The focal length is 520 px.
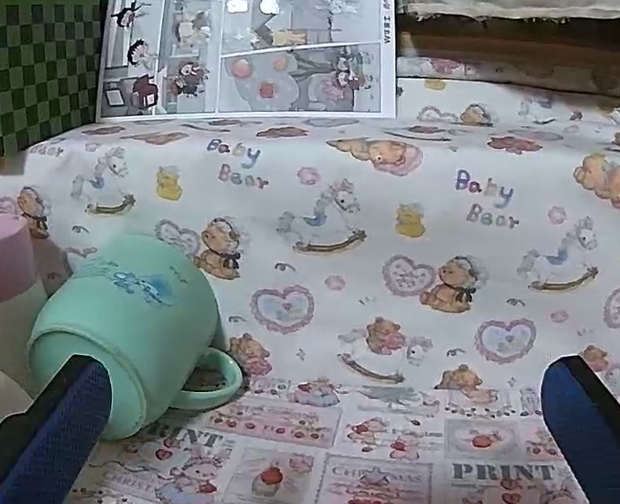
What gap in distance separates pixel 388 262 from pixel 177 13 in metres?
0.249

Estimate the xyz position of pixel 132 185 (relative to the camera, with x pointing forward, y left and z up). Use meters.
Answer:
(0.286, 0.103, 0.037)

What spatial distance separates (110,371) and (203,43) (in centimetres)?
24.7

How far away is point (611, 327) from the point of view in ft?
0.896

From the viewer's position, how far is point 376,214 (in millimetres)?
269

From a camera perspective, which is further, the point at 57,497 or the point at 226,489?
the point at 226,489

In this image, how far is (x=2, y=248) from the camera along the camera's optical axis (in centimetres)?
25.3

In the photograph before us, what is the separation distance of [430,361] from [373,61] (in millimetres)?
209

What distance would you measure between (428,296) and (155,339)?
150mm

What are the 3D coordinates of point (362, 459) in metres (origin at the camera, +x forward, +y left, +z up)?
(0.253, -0.027, -0.108)

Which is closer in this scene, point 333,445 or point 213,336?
point 333,445

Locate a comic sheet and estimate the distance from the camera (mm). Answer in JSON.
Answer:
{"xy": [252, 25], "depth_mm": 353}

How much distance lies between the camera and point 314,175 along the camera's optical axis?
267 mm

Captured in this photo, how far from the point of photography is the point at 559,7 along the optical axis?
252 mm

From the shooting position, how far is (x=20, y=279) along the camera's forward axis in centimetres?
26.7

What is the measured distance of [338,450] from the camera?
0.261m

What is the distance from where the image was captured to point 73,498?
21.7cm

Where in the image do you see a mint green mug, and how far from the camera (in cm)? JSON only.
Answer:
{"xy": [127, 324], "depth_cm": 23.8}

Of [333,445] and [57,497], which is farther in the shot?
[333,445]
